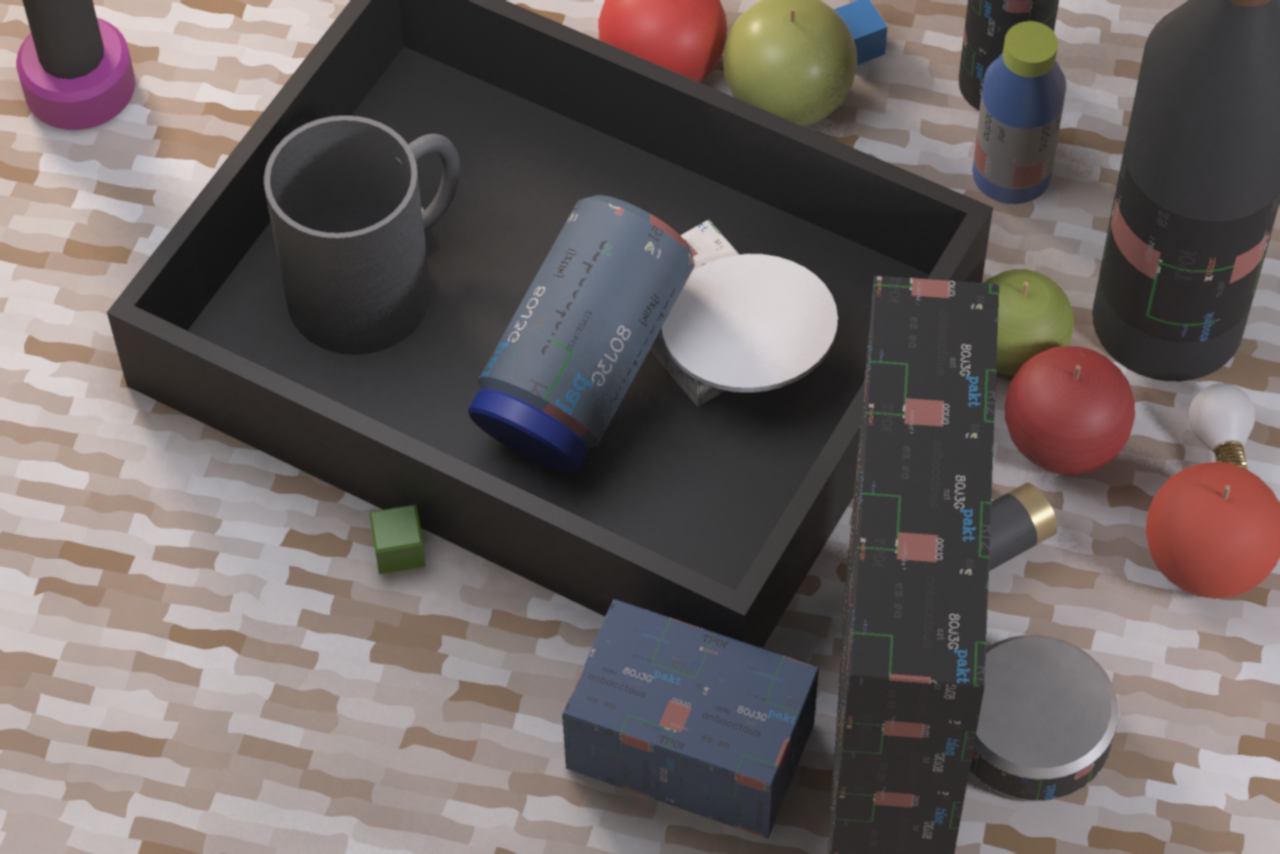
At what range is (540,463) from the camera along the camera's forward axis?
5.697 ft

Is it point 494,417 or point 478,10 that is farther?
point 478,10

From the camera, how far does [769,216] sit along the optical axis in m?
1.832

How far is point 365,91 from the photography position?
6.167 ft

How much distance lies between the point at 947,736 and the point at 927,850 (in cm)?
12.0

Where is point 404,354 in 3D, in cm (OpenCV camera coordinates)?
(-13.6, -4.2, 178.1)

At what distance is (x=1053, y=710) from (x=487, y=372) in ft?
1.177

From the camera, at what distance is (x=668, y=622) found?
1.615m

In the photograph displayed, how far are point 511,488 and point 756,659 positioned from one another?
16.2 cm

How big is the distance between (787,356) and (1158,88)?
0.268 meters

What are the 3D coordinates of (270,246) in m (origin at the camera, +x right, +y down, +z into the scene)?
(-0.218, -0.107, 1.824)

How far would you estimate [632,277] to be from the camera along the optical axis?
1696 millimetres

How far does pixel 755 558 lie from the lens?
1706 millimetres

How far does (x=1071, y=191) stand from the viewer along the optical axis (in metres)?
1.843

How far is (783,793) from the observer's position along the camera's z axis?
1619 millimetres

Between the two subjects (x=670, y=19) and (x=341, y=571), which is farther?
(x=670, y=19)
